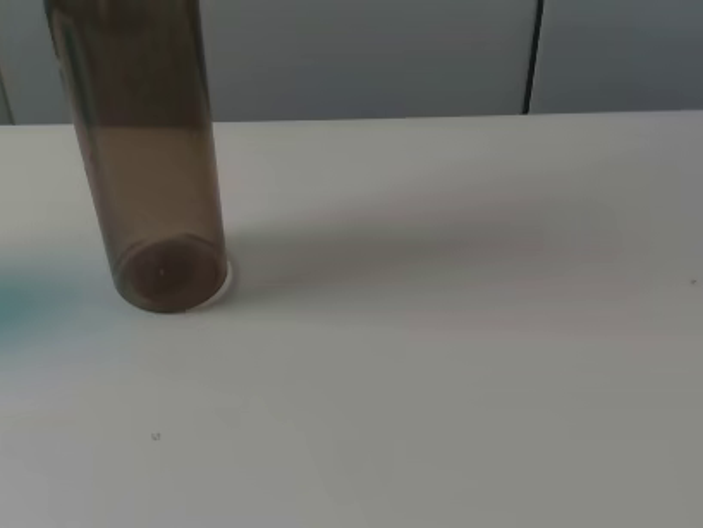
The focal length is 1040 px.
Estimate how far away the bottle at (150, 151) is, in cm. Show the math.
True size ≈ 5.1 cm
Edges: (82, 159), (214, 145)
Size in pixels = sqrt((214 - 82)^2 + (159 - 145)^2) = 133 px
Depth = focal length * true size / size in pixels = 1040 * 5.1 / 133 = 39.9 cm
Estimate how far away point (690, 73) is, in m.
0.65
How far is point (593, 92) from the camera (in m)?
0.67
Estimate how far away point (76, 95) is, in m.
0.38
